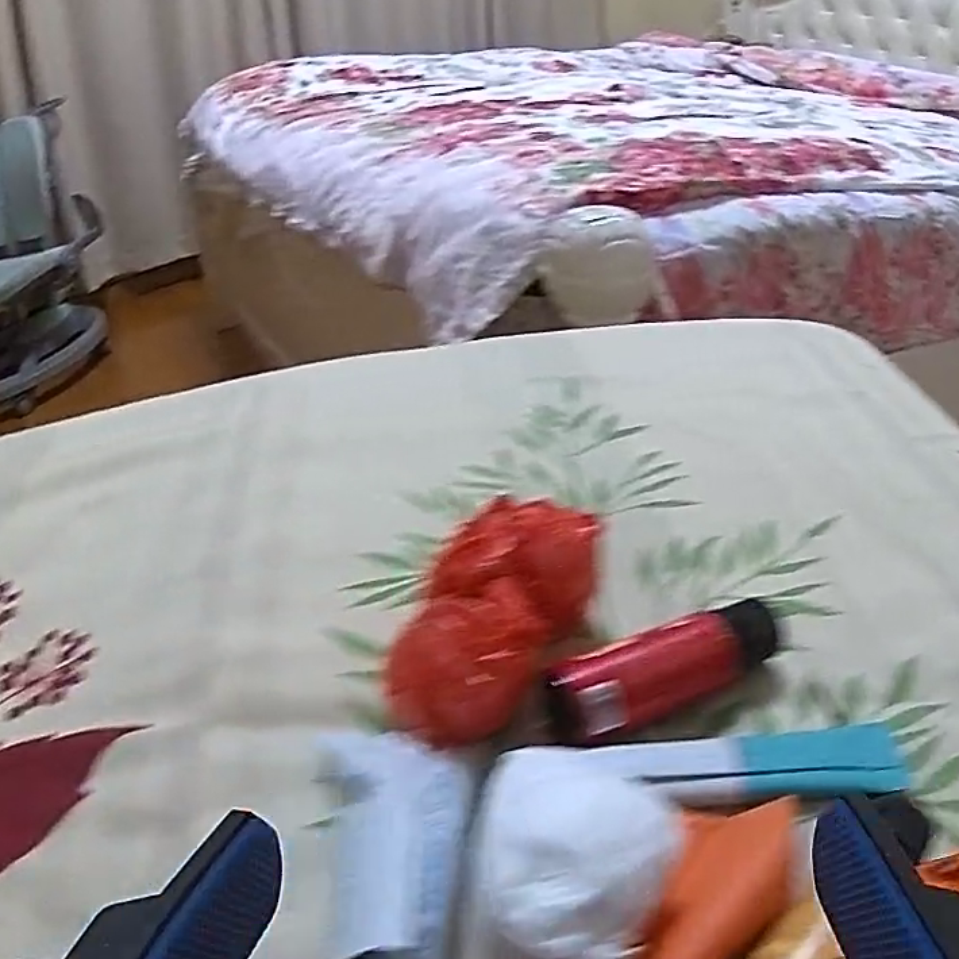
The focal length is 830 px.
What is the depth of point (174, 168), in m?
2.317
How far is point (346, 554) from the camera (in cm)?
29.1
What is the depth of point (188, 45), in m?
2.076
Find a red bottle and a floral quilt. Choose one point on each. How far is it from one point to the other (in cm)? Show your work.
Red bottle: pixel (603, 694), depth ≈ 20.8 cm
Floral quilt: pixel (881, 200), depth ≈ 81.1 cm
Gap in the image plane ≈ 61.1 cm
Depth gap = 81.1 − 20.8 = 60.3 cm
Distance = √(gap in the image plane² + depth gap²) = √(61.1² + 60.3²) = 85.8 cm
